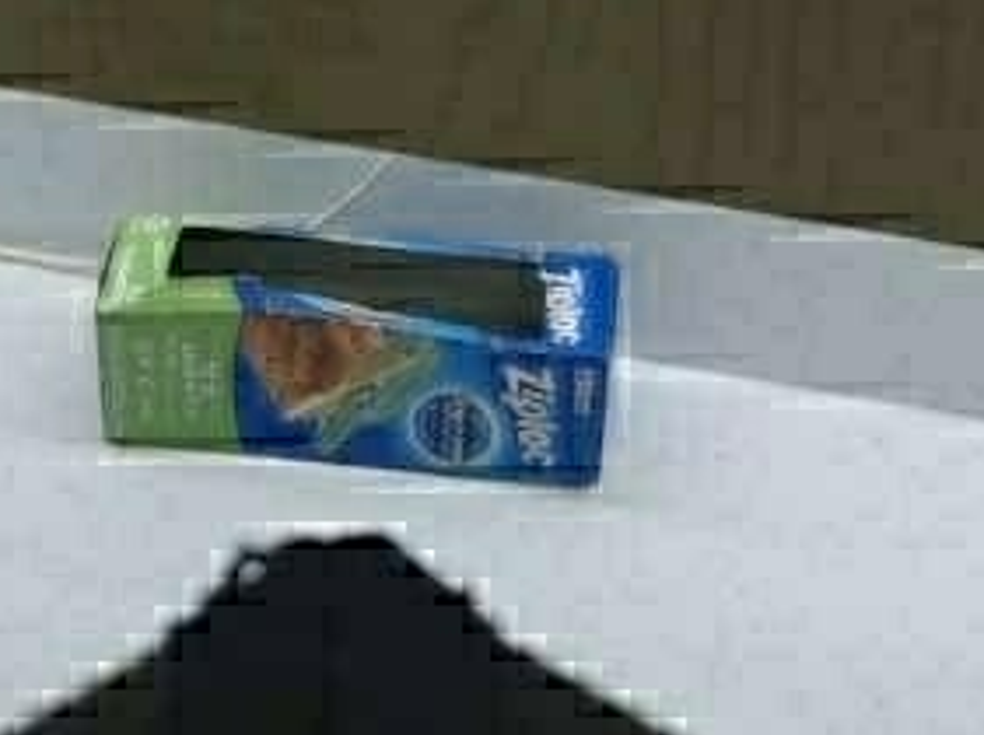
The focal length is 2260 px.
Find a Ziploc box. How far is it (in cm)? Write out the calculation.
Position in the image: (288, 344)
Edge pixels: (99, 327), (608, 372)
Size in the image = sqrt((608 - 99)^2 + (372 - 327)^2) = 511 px
Actual size ≈ 16.7 cm
Distance from the camera = focal length * actual size / size in the image = 2260 * 16.7 / 511 = 73.9 cm
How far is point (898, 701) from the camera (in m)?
0.703
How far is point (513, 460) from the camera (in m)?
0.763
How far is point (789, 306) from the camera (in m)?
0.761
